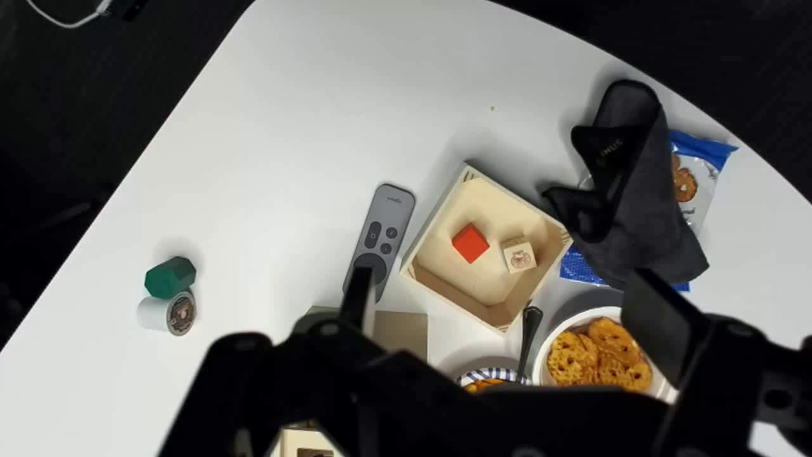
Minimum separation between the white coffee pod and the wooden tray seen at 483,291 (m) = 0.25
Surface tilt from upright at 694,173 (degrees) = 85
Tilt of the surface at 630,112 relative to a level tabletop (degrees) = 14
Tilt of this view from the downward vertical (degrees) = 13
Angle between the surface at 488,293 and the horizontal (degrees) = 2
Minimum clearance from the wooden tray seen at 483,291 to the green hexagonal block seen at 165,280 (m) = 0.24
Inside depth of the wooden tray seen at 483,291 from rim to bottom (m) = 0.03
